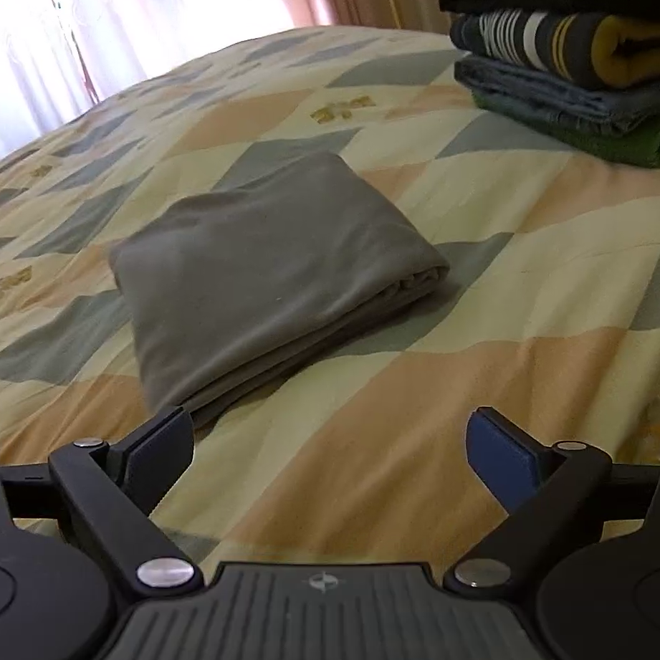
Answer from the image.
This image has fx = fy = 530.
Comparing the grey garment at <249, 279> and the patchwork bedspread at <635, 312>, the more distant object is the grey garment.
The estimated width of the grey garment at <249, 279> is 20.3 cm.
